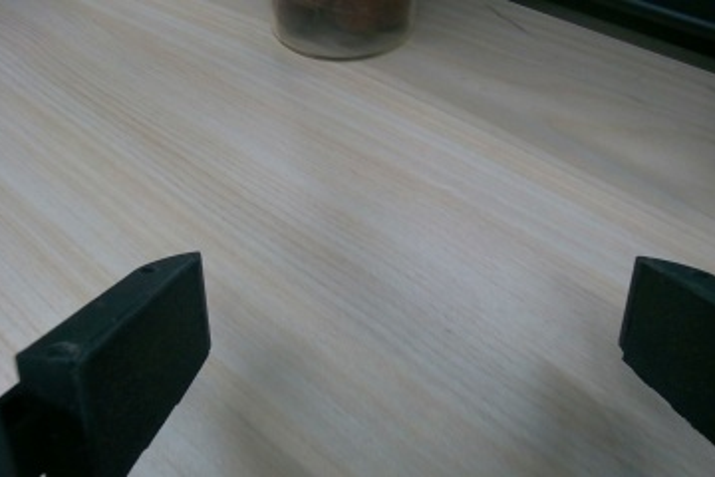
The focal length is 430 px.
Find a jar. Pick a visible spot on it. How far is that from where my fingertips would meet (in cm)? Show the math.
Where the fingertips would meet: at (408, 263), depth ≈ 11.2 cm
Jar: at (326, 28), depth ≈ 17.3 cm
Ahead = object depth − fingertip depth = 17.3 − 11.2 = 6.1 cm
Right of the fingertips ≈ -2.8 cm
Down from the fingertips ≈ -9.1 cm
Straight-line distance = √(ahead² + right² + down²) = √(6.1² + (-2.8)² + (-9.1)²) = 11.3 cm
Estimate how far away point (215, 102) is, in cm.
16.6
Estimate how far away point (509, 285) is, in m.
0.124
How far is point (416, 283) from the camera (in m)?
0.124
